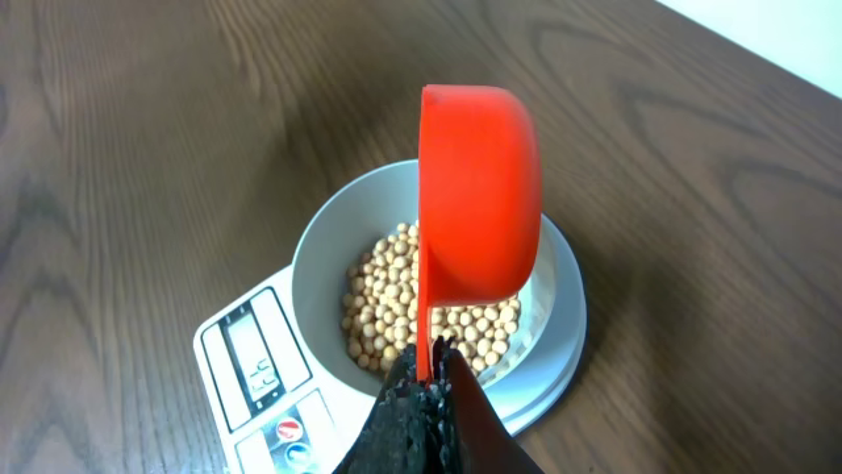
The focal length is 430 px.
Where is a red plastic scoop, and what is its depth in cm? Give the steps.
Position in the image: (478, 153)
Edge pixels: (421, 233), (538, 234)
Apparent size = √((538 − 421)² + (234 − 233)²) = 117 px
Actual size ≈ 2.8 cm
Depth = focal length × actual size / apparent size = 430 × 2.8 / 117 = 10.3 cm
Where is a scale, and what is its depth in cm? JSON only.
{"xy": [291, 415], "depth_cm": 22.9}
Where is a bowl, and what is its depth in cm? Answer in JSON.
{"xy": [361, 215], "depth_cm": 22.9}
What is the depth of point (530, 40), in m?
0.383
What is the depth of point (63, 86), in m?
0.456
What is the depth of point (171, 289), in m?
0.305
